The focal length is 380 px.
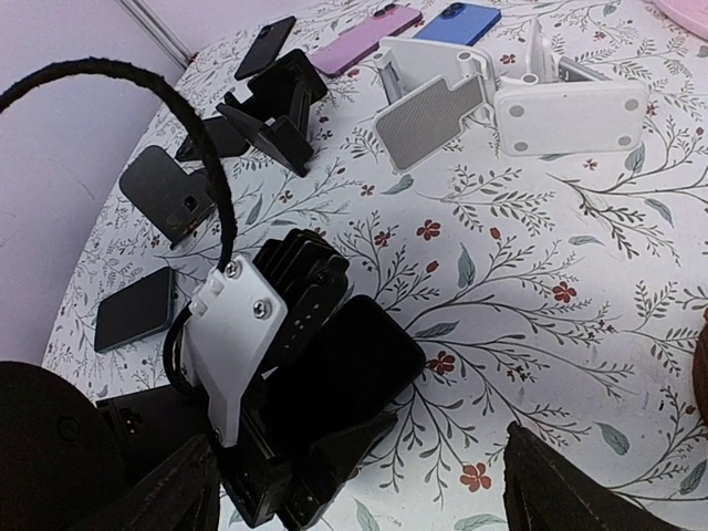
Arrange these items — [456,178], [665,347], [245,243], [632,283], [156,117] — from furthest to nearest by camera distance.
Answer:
[156,117]
[245,243]
[456,178]
[632,283]
[665,347]

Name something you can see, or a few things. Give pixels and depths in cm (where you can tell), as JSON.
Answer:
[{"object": "black stand", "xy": [271, 115]}, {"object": "white stand", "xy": [431, 111], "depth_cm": 26.0}]

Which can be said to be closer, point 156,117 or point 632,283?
point 632,283

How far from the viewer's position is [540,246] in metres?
0.23

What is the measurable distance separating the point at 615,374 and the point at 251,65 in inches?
22.50

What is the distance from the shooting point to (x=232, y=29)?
61.8 centimetres

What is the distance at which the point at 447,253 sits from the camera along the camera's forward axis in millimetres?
253

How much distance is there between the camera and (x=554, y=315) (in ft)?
0.67

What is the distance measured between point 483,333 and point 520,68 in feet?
0.82

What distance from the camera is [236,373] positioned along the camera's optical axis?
0.445 feet

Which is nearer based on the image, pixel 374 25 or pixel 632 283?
pixel 632 283

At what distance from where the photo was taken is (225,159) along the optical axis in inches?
16.50

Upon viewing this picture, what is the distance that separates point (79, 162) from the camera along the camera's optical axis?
547mm

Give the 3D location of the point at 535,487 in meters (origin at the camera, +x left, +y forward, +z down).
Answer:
(-0.044, 0.074, 0.055)

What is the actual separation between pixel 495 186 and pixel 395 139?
0.265ft

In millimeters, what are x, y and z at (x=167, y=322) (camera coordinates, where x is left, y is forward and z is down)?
(185, 337, 58)

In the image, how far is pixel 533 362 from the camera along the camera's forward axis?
20.0cm

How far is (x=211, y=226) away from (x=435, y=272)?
0.24 metres
